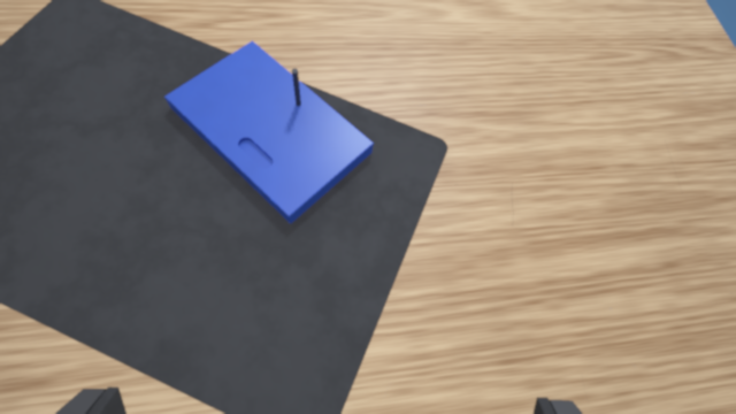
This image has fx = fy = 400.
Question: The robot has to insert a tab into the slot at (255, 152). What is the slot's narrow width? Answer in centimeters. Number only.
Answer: 1.0

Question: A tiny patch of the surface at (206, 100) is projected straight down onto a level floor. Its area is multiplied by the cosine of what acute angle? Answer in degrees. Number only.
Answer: 0

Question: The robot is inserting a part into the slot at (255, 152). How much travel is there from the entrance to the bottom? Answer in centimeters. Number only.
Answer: 0.4

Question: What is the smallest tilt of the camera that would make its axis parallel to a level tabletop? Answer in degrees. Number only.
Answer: 66

